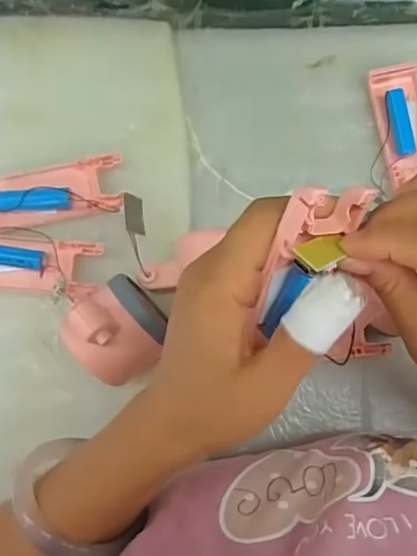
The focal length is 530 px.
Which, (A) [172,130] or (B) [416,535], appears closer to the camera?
(B) [416,535]

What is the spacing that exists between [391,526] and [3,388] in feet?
0.923

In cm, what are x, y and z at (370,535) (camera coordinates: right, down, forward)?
(7.8, 12.4, 23.5)

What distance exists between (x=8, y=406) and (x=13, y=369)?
0.027 meters

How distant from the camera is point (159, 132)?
40.8cm

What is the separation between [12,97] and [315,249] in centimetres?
29.0

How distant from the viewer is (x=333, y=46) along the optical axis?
1.352 ft

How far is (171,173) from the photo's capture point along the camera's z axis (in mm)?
404

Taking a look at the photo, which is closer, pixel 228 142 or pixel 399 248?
pixel 399 248

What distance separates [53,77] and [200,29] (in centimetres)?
11.4

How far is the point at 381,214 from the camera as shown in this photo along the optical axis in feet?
0.734

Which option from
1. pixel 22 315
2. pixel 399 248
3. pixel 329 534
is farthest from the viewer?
pixel 22 315

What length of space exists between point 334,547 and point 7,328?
27.4 centimetres

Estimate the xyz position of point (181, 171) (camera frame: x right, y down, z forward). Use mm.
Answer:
(-17, -77, 404)

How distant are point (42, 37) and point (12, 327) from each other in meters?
0.211

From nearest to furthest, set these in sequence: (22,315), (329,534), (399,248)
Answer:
(399,248), (329,534), (22,315)

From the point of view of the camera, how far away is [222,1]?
42.6cm

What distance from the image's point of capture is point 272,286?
8.79 inches

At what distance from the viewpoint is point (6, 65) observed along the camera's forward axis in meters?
0.418

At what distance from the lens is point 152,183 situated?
1.312 ft

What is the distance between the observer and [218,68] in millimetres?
415

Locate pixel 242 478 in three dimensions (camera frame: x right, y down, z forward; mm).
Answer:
(20, 113, 287)

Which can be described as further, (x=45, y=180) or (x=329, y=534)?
(x=45, y=180)
